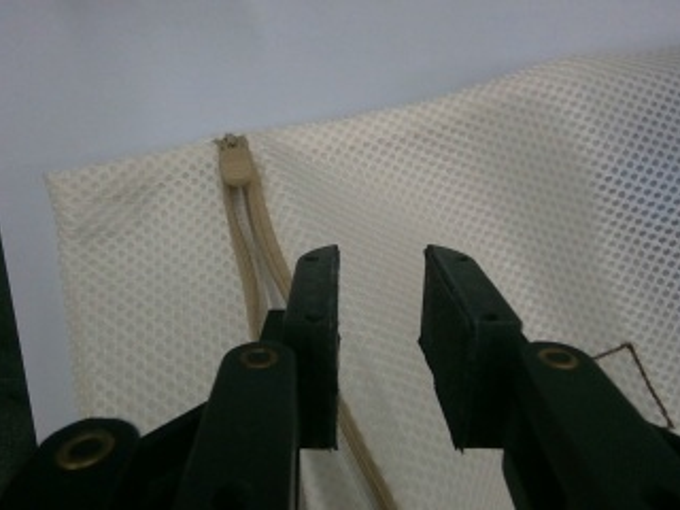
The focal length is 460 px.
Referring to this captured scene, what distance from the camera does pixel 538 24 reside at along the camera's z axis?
0.240m

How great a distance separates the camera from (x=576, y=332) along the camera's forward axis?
0.181 meters

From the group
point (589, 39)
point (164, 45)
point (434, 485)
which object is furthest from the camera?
point (589, 39)

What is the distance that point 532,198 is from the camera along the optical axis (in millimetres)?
192

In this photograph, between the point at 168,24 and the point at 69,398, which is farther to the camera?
the point at 168,24

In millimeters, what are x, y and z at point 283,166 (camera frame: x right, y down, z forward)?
(-23, -36, 188)

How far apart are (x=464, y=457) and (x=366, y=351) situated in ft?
0.167

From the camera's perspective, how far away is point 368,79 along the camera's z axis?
21.4cm

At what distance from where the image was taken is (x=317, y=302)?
3.30 inches

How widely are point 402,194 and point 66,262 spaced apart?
0.435 ft

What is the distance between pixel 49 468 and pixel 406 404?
0.128 metres

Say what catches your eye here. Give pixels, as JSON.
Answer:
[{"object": "tan cord", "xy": [262, 219]}, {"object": "mesh", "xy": [583, 181]}]

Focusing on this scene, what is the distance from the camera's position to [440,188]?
0.193 metres

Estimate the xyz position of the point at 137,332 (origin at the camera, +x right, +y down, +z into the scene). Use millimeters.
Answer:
(-72, 27, 164)

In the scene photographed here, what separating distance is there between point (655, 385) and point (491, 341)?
0.480 feet

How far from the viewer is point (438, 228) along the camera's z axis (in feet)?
0.617

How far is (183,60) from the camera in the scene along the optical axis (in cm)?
20.0

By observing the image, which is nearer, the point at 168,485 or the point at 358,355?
the point at 168,485
